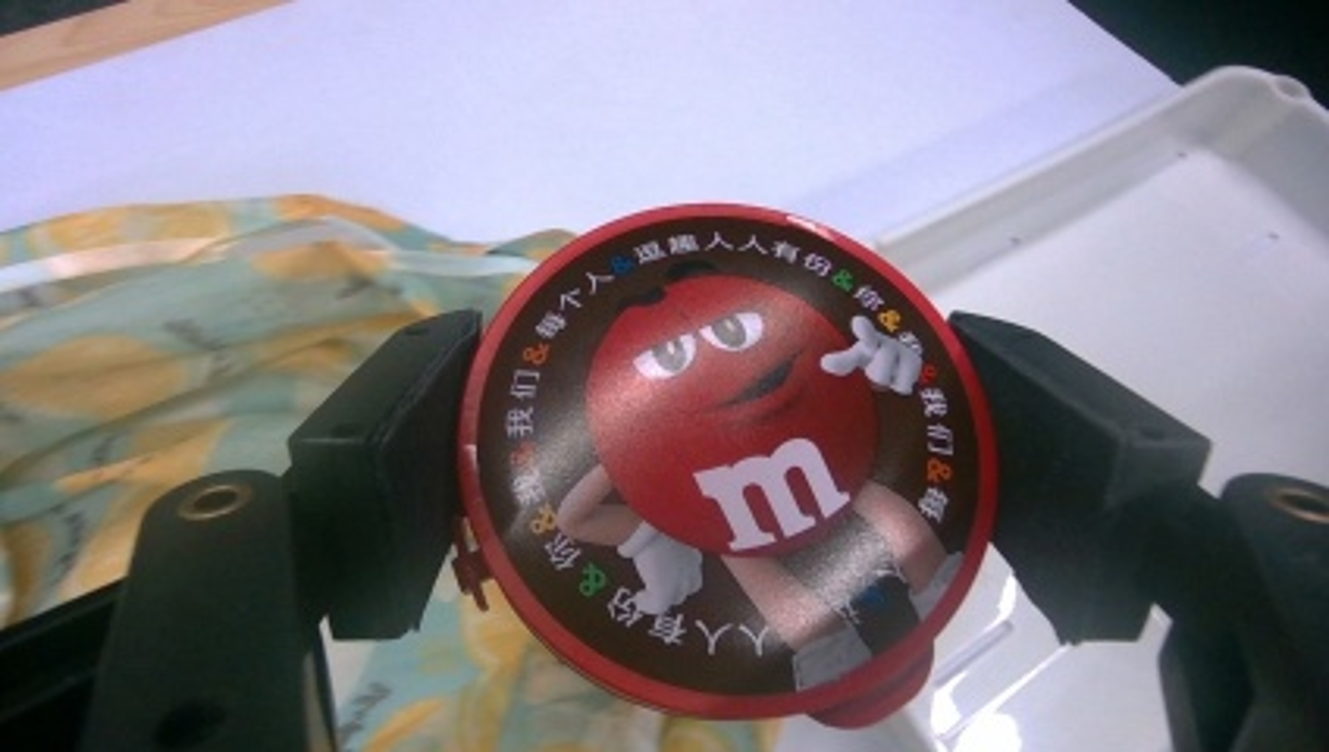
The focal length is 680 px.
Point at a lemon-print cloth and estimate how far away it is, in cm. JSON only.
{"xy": [195, 314], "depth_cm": 18.7}
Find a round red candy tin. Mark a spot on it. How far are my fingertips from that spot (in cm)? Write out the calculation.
Where the fingertips would meet: at (725, 388), depth ~ 11.2 cm
Round red candy tin: at (731, 459), depth ~ 8.0 cm
Forward = object depth - fingertip depth = 8.0 - 11.2 = -3.2 cm
Right of the fingertips ~ -0.2 cm
Down from the fingertips ~ 0.8 cm
Distance = sqrt(forward**2 + right**2 + down**2) = sqrt((-3.2)**2 + (-0.2)**2 + 0.8**2) = 3.3 cm
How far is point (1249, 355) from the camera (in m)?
0.292
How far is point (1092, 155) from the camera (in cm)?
29.2
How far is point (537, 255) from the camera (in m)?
0.230
